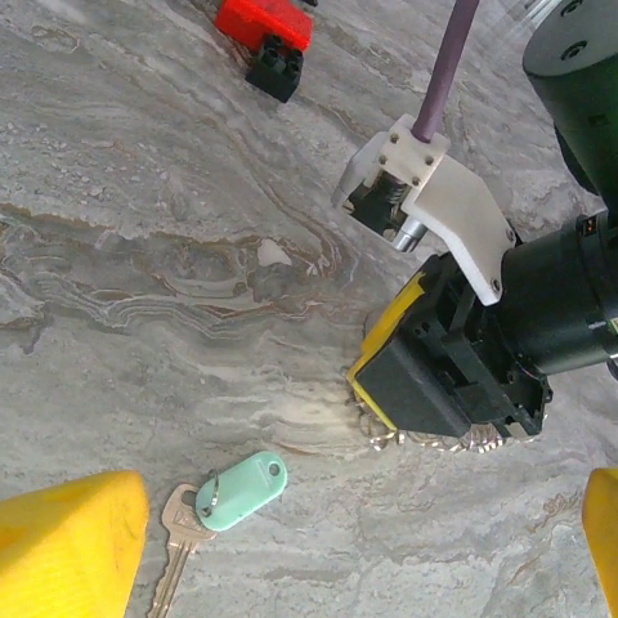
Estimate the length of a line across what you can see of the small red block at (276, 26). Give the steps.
True size: about 6.6 cm
Edge pixels: (216, 26), (312, 26)
Size in the image = 312 - 216 = 96 px
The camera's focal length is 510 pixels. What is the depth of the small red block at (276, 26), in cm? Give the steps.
Distance from the camera = focal length * true size / size in the image = 510 * 6.6 / 96 = 35.1 cm
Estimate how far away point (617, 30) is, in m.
0.123
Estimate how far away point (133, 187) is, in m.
0.259
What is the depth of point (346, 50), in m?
0.425
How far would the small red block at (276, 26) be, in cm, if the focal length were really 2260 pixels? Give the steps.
Distance from the camera = focal length * true size / size in the image = 2260 * 6.6 / 96 = 155.4 cm
